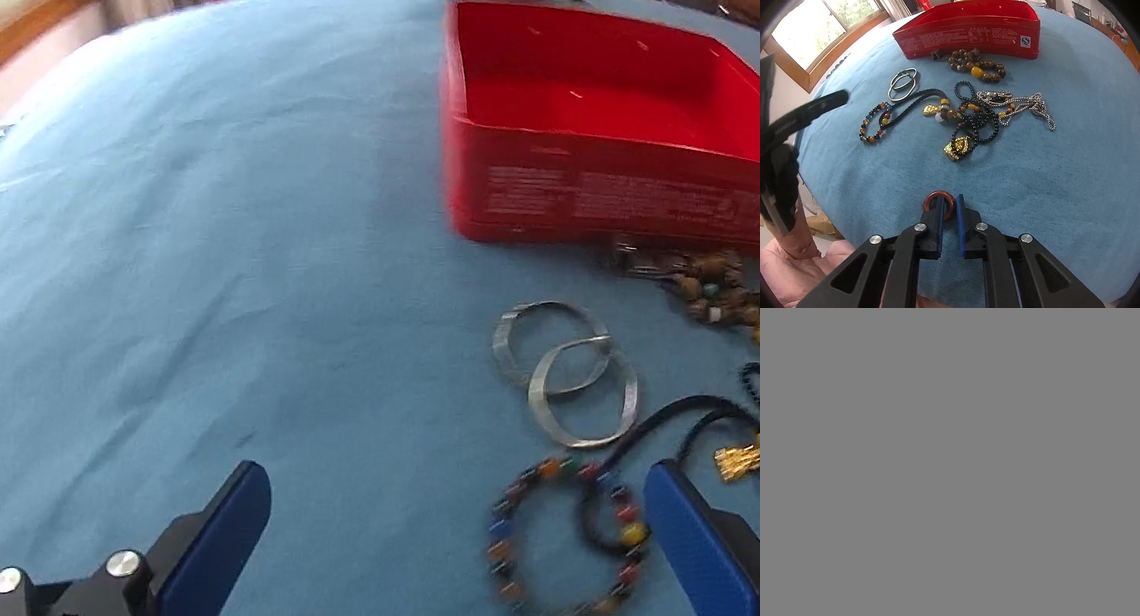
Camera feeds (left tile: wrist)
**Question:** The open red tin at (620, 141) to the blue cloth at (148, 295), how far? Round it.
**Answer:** 25 cm

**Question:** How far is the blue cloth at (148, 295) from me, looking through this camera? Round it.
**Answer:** 24 cm

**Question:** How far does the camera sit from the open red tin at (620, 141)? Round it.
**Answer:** 18 cm

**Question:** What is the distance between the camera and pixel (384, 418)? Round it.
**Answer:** 19 cm

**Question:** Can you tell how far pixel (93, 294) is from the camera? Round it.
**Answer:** 25 cm

